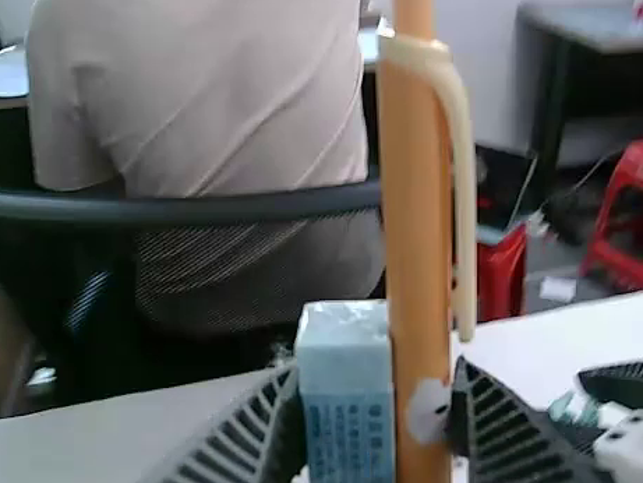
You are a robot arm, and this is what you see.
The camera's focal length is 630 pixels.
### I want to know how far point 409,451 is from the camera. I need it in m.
0.11

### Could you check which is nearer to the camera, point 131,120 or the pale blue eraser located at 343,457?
pale blue eraser located at 343,457

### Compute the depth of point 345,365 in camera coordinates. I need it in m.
0.11

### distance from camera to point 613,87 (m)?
2.03

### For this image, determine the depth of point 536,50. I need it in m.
2.25

